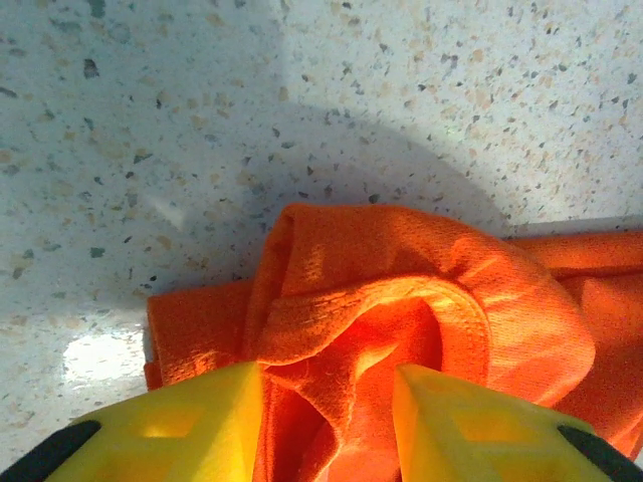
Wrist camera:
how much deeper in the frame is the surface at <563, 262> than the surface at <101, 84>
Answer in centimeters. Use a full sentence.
The additional distance from the camera to the surface at <563, 262>, beyond the surface at <101, 84>, is 7.6 cm.
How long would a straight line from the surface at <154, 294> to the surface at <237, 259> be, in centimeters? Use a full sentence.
The vector from the surface at <154, 294> to the surface at <237, 259> has a length of 2.3 cm.
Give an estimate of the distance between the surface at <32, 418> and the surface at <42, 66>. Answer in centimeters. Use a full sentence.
The surface at <32, 418> and the surface at <42, 66> sit about 8.6 cm from each other.
